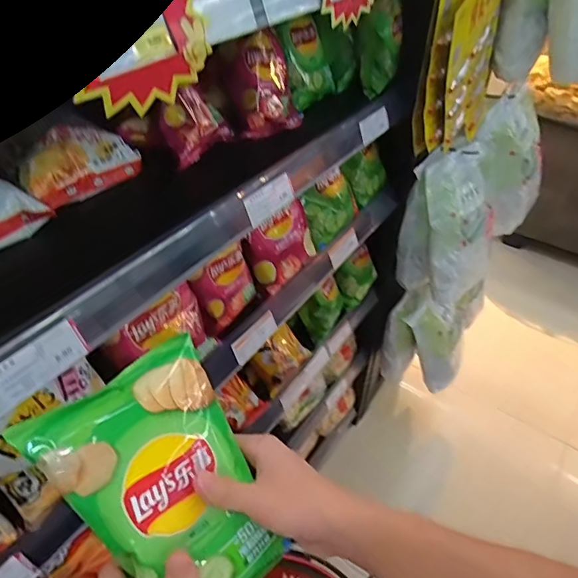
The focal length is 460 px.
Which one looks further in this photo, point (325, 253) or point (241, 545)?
point (325, 253)

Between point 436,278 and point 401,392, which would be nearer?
point 436,278

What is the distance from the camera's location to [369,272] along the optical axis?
112.9 centimetres

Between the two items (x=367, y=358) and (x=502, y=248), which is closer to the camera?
(x=367, y=358)

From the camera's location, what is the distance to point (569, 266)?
87.13 inches

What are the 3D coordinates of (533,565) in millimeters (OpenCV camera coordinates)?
(190, 214, 354)

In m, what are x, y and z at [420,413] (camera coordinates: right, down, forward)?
(0.445, 0.420, 1.540)

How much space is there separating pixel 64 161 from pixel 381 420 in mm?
1348

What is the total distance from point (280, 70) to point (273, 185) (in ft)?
0.715

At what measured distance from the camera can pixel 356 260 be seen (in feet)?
3.610

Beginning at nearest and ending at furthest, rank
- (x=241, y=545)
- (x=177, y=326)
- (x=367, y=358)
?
(x=241, y=545) → (x=177, y=326) → (x=367, y=358)

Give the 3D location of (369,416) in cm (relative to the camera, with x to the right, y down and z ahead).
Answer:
(27.9, 44.4, 159.1)

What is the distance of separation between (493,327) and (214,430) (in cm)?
186.2

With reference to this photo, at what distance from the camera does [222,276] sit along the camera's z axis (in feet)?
2.182

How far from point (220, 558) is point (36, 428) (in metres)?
0.153

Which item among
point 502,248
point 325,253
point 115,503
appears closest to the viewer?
point 115,503

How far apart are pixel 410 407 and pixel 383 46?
3.773ft

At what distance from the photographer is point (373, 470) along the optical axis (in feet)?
5.345

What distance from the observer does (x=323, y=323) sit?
103.7 centimetres

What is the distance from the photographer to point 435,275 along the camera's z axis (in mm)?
1062

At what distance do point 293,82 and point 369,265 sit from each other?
1.701ft

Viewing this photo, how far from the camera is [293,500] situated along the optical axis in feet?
1.078

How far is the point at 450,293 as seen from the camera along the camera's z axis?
3.536 feet
